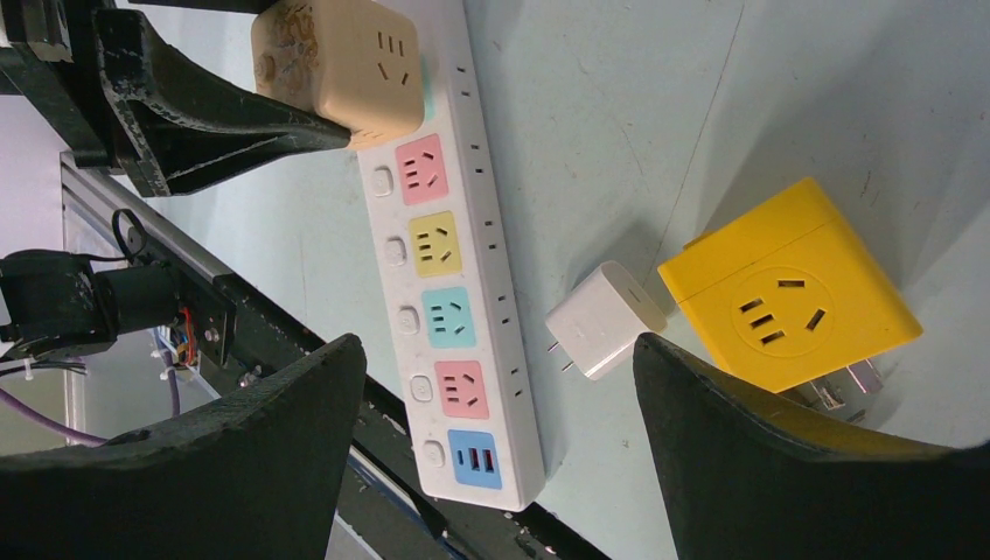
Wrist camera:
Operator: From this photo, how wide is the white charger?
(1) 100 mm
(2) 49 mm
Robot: 2
